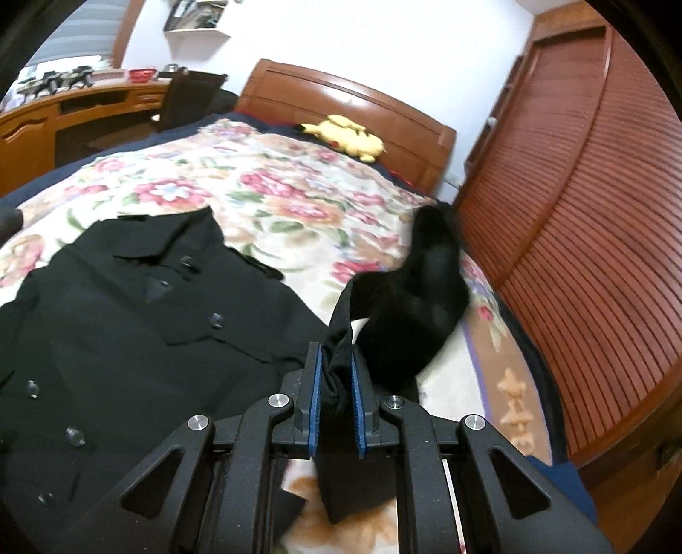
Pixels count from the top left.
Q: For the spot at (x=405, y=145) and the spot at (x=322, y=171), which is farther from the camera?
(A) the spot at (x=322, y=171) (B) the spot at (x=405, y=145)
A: B
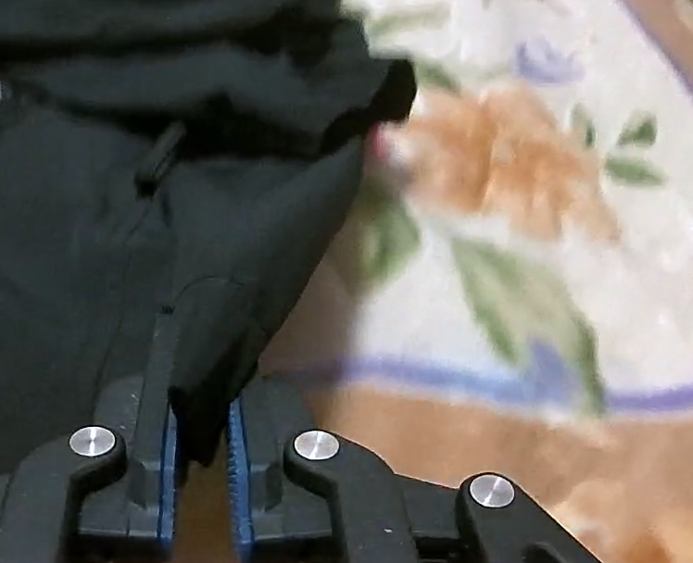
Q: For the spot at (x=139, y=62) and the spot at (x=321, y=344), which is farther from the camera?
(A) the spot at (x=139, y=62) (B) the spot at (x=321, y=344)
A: A
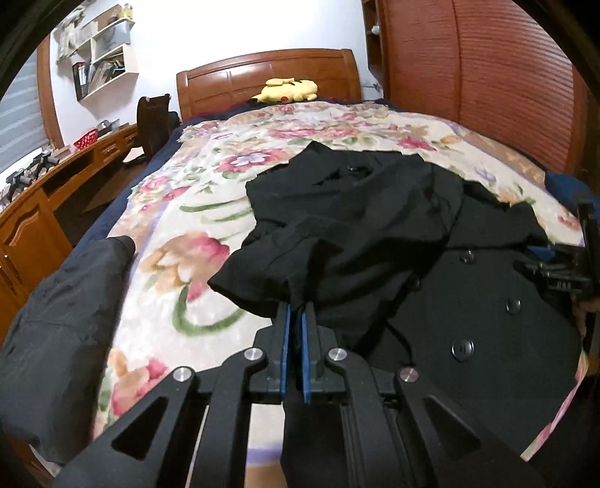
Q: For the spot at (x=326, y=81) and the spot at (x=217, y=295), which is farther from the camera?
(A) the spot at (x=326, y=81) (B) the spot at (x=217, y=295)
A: A
